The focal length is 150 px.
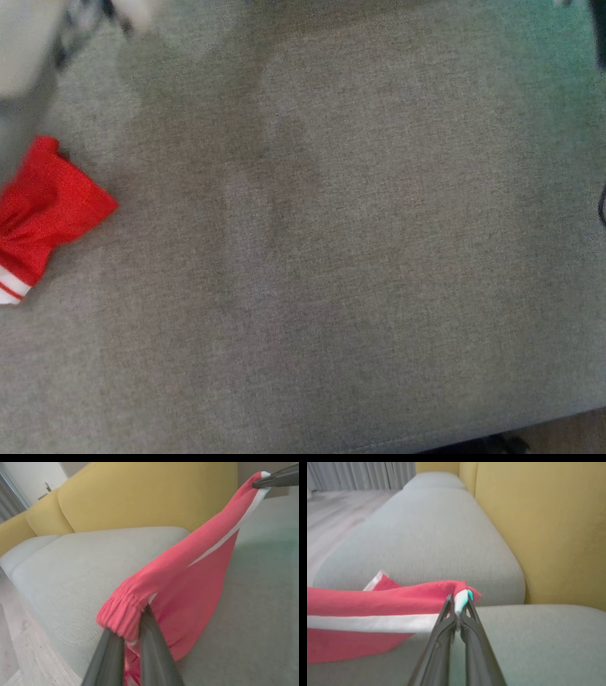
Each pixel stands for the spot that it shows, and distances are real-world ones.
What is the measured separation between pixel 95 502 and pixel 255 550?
2.737 feet

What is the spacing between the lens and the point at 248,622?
0.193 metres

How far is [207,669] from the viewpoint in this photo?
167mm

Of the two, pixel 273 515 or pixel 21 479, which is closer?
pixel 273 515

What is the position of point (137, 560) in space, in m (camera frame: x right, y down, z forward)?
(-0.034, -0.039, 0.455)

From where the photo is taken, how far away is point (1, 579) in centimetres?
207.1

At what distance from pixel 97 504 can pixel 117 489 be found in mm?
200

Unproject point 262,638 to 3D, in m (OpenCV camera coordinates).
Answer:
(0.123, 0.071, 0.174)

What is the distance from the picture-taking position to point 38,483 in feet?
5.504

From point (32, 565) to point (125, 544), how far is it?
23.83 inches

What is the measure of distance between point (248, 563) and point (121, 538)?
46.5cm

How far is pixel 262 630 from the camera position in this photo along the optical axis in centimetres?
18.0

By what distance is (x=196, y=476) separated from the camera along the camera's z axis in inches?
20.03

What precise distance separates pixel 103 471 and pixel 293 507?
717mm

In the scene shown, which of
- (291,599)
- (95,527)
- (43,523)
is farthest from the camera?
(43,523)

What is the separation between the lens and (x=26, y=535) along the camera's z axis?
1.867 meters

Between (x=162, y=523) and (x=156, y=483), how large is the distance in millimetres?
152

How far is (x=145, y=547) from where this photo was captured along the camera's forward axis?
0.499 meters

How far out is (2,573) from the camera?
229.4 cm

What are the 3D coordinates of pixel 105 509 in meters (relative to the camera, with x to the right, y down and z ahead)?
(-0.248, -0.360, 0.839)

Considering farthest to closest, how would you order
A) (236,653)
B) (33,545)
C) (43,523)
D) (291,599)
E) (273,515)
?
(43,523) → (33,545) → (273,515) → (291,599) → (236,653)

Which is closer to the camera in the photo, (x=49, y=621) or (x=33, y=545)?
(x=49, y=621)

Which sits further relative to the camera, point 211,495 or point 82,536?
point 82,536
